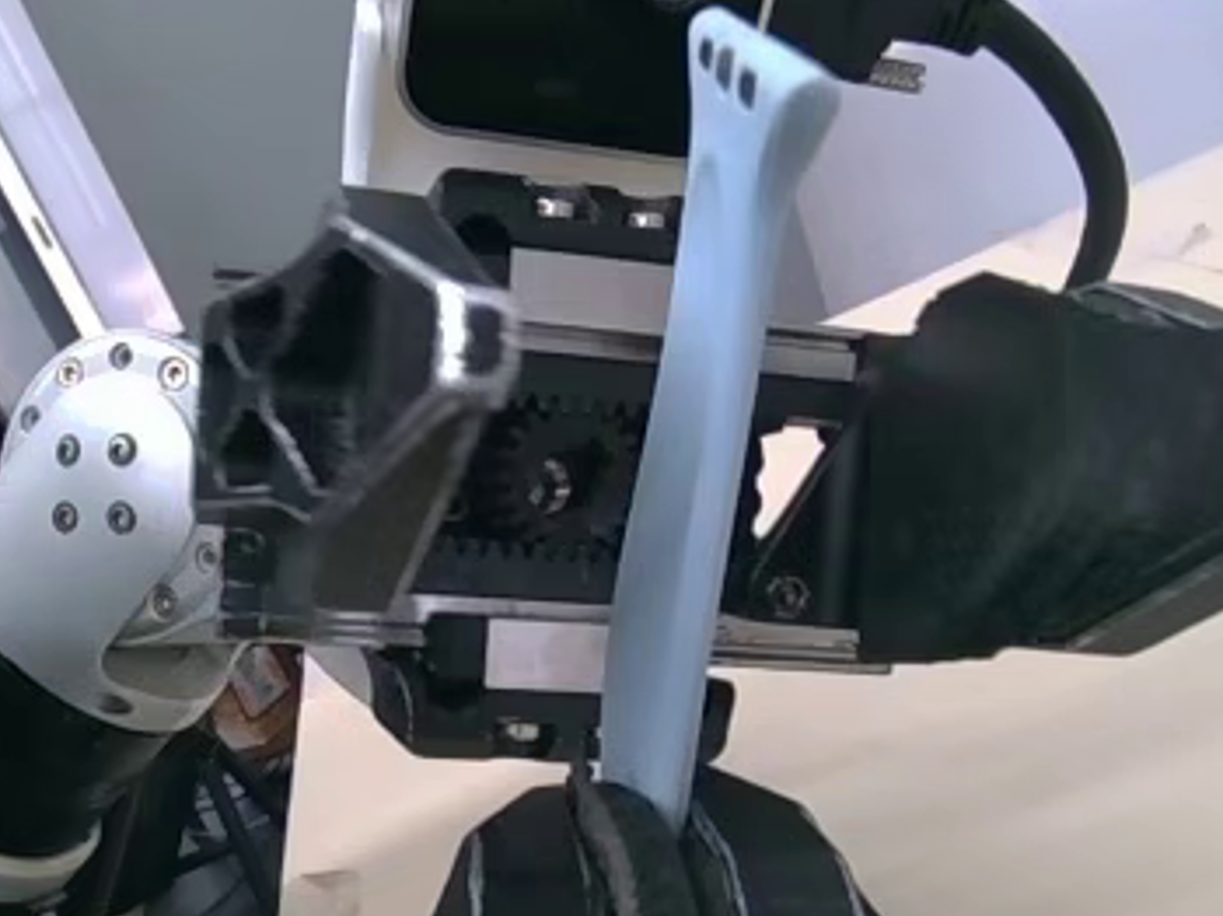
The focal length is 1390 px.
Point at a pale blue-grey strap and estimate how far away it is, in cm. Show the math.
Pixel: (707, 396)
Opposite edges: (662, 814), (769, 35)
Size in pixels = √((769 - 662)² + (814 - 35)²) = 786 px
True size ≈ 4.5 cm
Depth = focal length × true size / size in pixels = 1390 × 4.5 / 786 = 8.0 cm
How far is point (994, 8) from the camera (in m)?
0.154
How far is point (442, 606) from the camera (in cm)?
13.2
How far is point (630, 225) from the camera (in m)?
0.143
